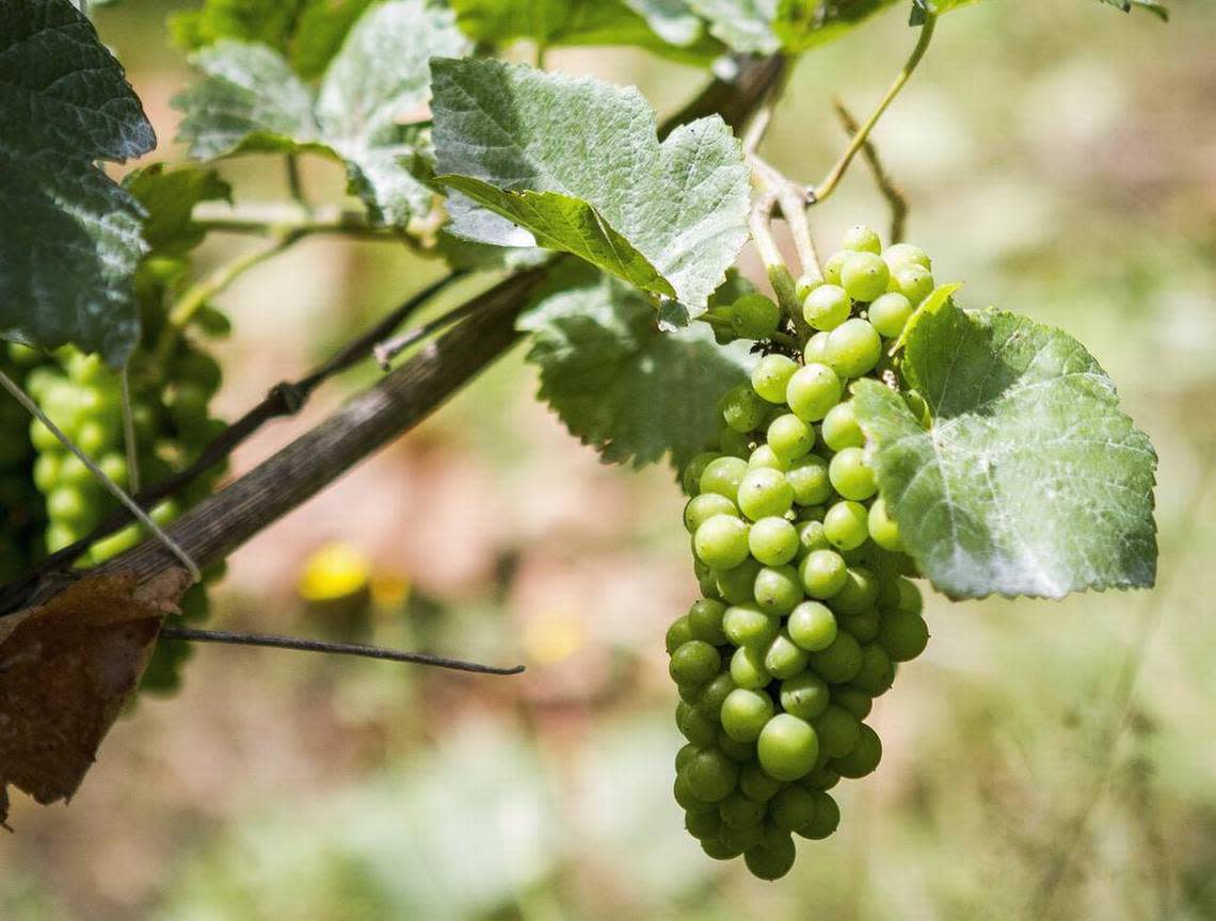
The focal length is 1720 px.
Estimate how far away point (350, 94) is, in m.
0.47
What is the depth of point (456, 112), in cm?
37.9
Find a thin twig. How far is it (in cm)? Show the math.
Location: (331, 649)
Opposite edges: (161, 630), (523, 668)
Span in the image = sqrt((523 - 161)**2 + (668 - 630)**2) = 364 px
Actual span ~ 8.2 cm
Depth = focal length * actual span / span in the image = 1720 * 8.2 / 364 = 38.7 cm
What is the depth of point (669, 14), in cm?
47.1
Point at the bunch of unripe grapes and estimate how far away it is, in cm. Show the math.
Location: (793, 571)
Opposite edges: (754, 872), (851, 231)
Span in the image = sqrt((851 - 754)**2 + (872 - 231)**2) = 648 px
Actual span ~ 13.6 cm
Depth = focal length * actual span / span in the image = 1720 * 13.6 / 648 = 36.1 cm
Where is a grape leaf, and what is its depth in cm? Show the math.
Location: (595, 173)
Opposite edges: (436, 97), (740, 243)
Span in the image = sqrt((740 - 436)**2 + (243 - 97)**2) = 337 px
Actual span ~ 7.5 cm
Depth = focal length * actual span / span in the image = 1720 * 7.5 / 337 = 38.3 cm
